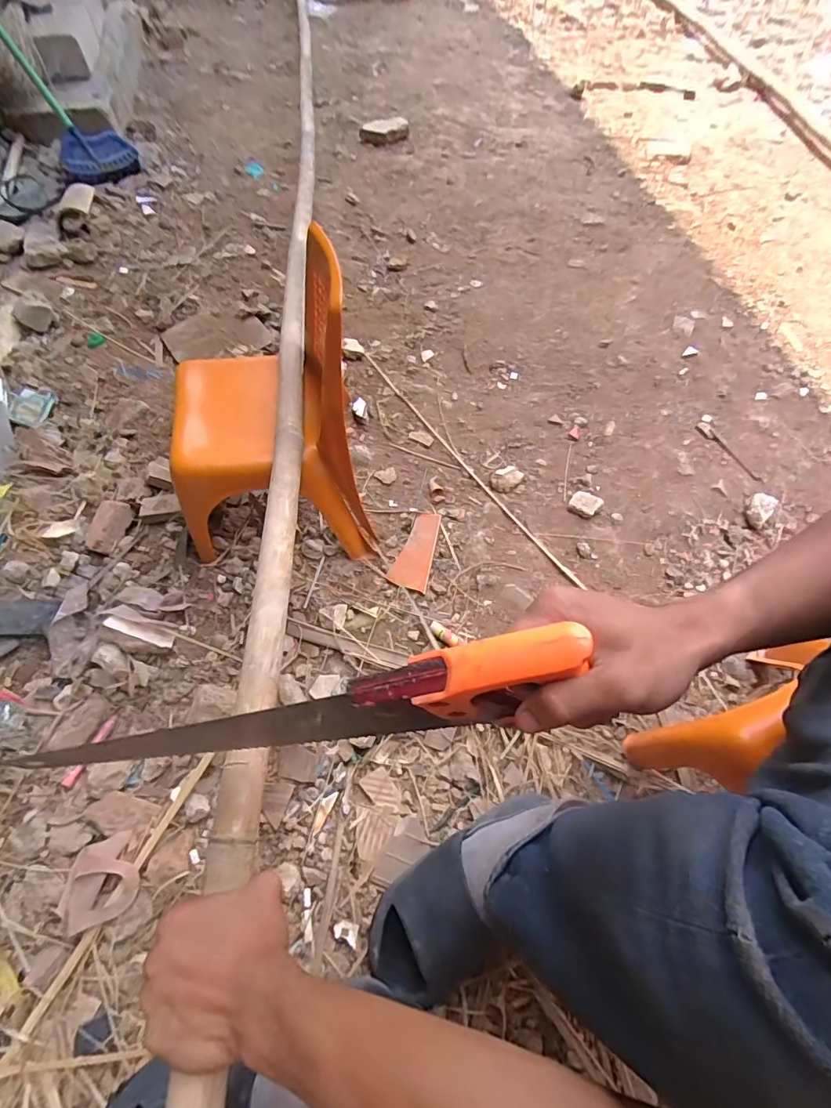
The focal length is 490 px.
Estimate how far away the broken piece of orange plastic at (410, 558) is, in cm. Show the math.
Opposite edges: (424, 512), (406, 589)
True size ≈ 14.0 cm
Size in the image = √((424 - 406)² + (589 - 512)²) = 79 px
Distance = focal length · true size / size in the image = 490 · 14.0 / 79 = 86.8 cm
